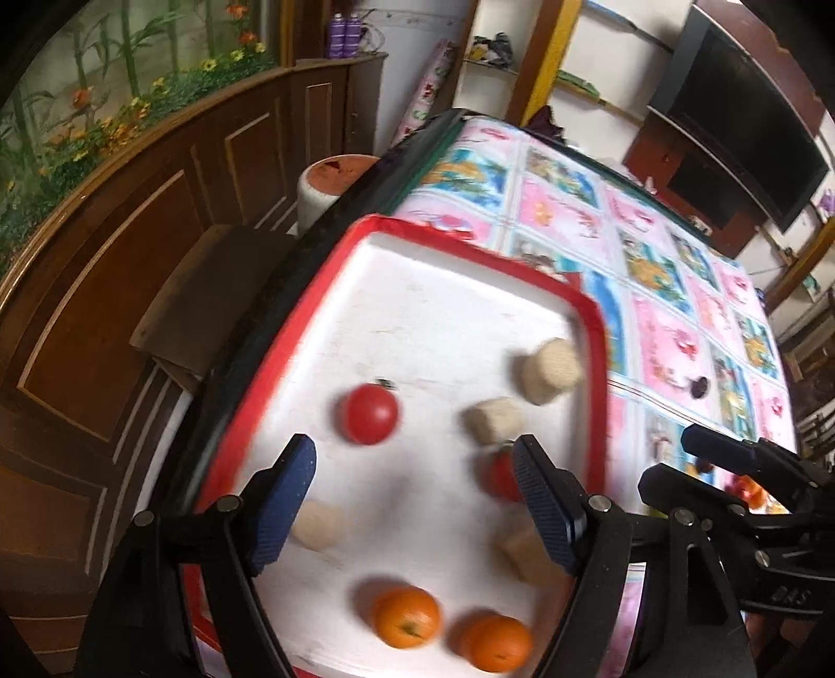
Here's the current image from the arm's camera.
How far should the jaws open to grab the red tomato seen at x=369, y=413 in centimetres?
3.0 cm

Camera-to-red tomato seen at x=369, y=413 range in centimetres?
15.6 cm

Compute the depth of the tray in camera coordinates. Report lengths in centimetres.
22.3 cm

